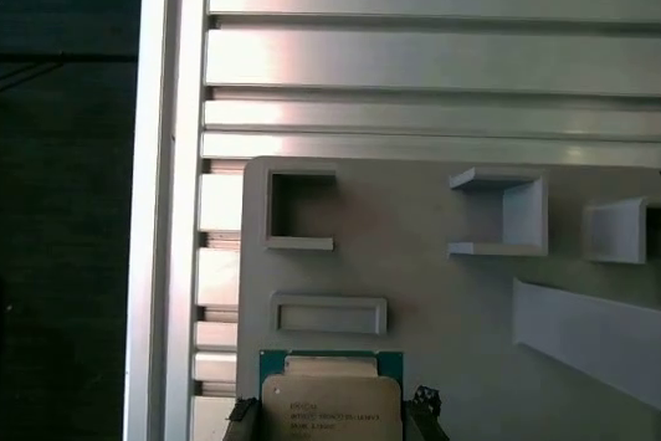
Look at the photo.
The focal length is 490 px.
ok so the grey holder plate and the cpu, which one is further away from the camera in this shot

the grey holder plate

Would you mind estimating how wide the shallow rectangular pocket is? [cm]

around 2 centimeters

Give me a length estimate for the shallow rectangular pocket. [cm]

around 6 centimeters

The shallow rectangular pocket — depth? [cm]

around 24 centimeters

